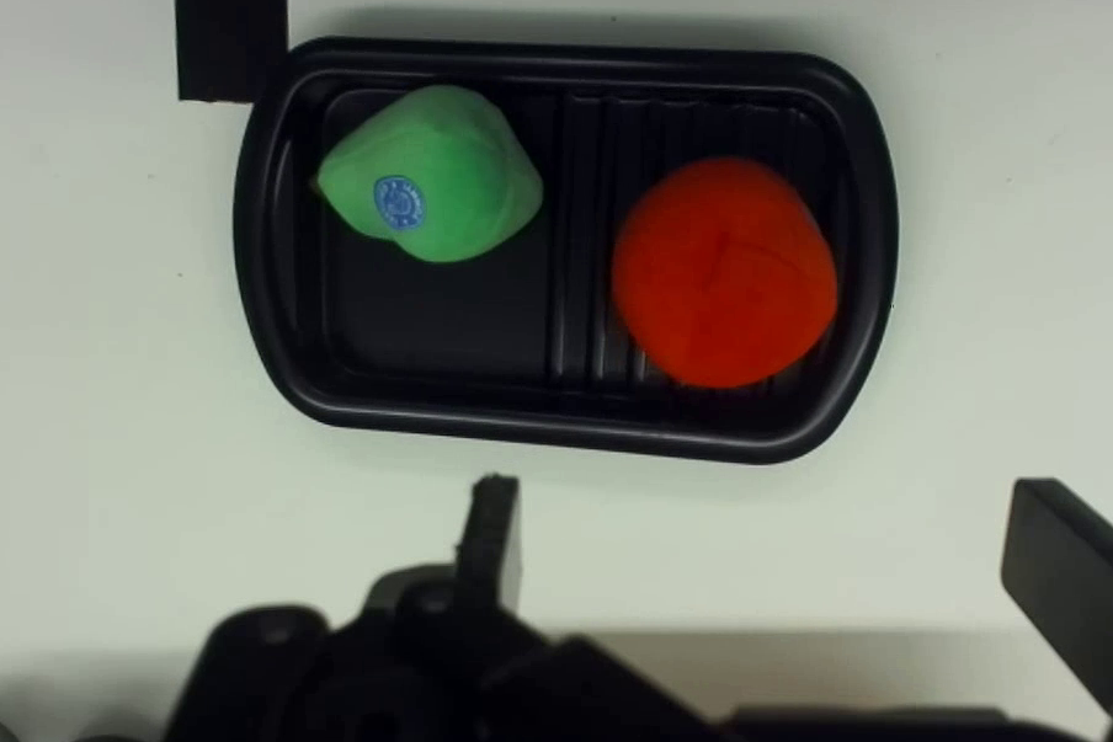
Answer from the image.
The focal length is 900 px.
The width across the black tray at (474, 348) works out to 151 mm.
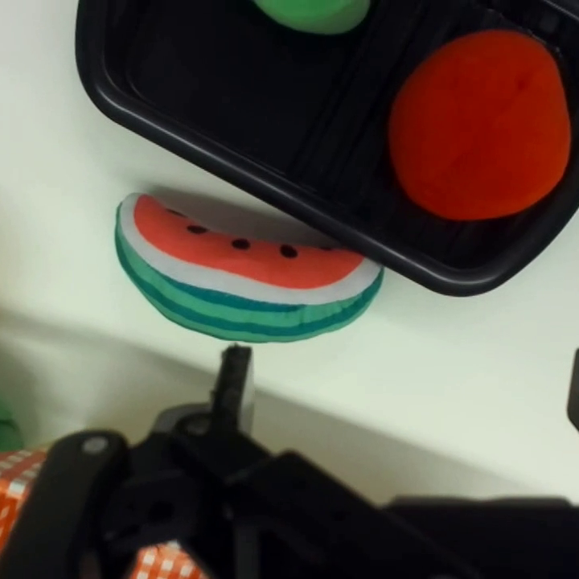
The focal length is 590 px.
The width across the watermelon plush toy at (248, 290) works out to 48 mm.
